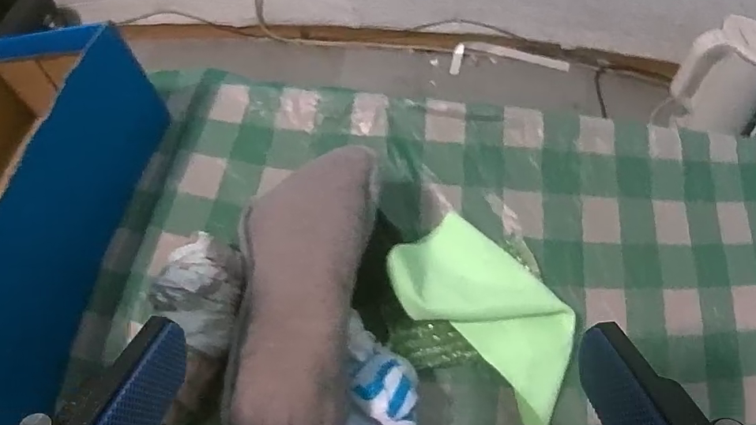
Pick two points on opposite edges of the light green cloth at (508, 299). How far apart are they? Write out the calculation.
Physical size ≈ 6.0 cm
Endpoints: (467, 343), (533, 273)
Apparent size = √((533 − 467)² + (343 − 273)²) = 96 px
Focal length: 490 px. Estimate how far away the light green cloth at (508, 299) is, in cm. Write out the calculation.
Depth = focal length × physical size / apparent size = 490 × 6.0 / 96 = 30.6 cm
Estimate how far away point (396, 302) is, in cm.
29.8
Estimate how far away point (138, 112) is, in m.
0.35
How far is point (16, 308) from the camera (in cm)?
23.8
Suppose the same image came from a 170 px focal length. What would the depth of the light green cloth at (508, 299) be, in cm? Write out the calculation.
Depth = focal length × physical size / apparent size = 170 × 6.0 / 96 = 10.6 cm
